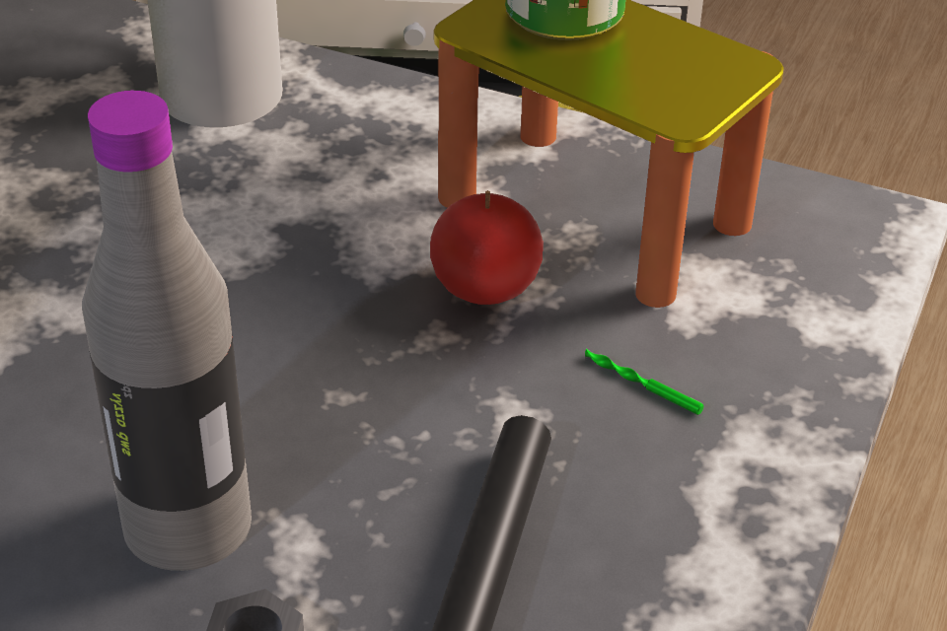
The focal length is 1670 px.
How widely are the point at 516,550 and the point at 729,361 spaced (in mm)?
184

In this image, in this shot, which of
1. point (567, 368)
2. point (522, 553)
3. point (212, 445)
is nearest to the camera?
point (212, 445)

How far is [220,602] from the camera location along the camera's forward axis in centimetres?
72.3

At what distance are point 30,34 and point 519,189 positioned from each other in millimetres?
361

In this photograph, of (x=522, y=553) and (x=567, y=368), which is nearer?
(x=522, y=553)

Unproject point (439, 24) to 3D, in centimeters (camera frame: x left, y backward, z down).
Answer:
(1.9, -91.3, -15.9)

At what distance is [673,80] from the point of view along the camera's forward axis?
2.869 feet

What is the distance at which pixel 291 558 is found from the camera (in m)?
0.769

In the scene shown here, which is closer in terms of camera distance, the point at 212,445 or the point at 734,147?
the point at 212,445

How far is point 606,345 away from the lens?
0.883 metres

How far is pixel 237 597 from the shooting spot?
0.725m

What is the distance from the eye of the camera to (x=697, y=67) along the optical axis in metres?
0.884

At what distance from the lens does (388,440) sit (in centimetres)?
82.8

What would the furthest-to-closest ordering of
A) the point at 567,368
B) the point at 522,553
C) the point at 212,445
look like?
the point at 567,368 > the point at 522,553 > the point at 212,445

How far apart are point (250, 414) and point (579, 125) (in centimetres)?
31.4

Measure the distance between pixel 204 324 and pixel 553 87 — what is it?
271 millimetres

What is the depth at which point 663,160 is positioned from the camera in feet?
2.769

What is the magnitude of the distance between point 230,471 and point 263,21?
1.175ft

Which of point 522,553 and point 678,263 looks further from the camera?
point 678,263

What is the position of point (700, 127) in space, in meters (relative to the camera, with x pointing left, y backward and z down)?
(-0.115, -0.842, -0.095)

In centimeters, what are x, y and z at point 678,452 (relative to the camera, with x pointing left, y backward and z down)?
(-10.1, -82.4, 6.7)

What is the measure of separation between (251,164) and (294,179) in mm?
31

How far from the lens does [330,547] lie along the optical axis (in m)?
0.774
